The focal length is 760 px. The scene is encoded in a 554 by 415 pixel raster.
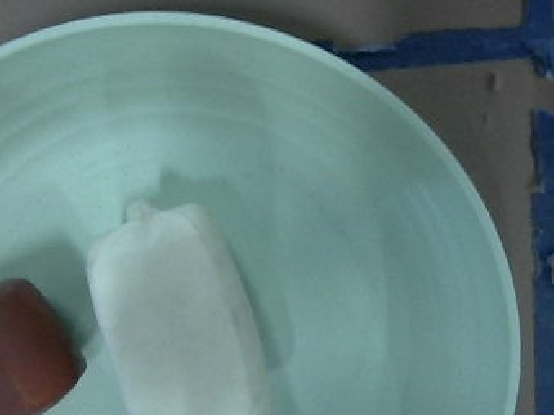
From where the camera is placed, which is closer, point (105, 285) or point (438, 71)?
point (105, 285)

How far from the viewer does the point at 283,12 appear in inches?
8.76

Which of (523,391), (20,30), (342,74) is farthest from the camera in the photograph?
(523,391)

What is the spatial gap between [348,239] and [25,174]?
0.319 feet

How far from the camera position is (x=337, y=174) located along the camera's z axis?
224mm

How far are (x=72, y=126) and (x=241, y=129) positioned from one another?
0.158 ft

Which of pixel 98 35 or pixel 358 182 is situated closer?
pixel 98 35

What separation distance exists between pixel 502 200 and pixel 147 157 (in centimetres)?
11.0

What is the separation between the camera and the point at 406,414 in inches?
9.39

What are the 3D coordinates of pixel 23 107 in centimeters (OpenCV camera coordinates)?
(-7.0, -2.8, 21.2)

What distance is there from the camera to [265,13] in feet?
0.730

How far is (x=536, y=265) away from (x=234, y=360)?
0.103 meters

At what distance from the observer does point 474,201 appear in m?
0.205

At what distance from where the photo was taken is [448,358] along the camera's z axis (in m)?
0.230

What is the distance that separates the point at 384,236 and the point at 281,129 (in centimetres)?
4.5

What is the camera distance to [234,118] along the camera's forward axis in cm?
22.1

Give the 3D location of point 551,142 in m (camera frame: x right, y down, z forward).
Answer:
(0.084, -0.020, 0.231)

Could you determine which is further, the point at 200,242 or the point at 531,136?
the point at 531,136

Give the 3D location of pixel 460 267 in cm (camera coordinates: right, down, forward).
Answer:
(5.3, 1.7, 21.9)

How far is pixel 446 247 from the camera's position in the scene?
0.720ft

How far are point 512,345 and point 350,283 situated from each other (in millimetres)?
51

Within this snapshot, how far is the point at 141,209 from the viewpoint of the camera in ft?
0.691

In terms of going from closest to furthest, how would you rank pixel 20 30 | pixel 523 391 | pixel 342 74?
1. pixel 342 74
2. pixel 20 30
3. pixel 523 391
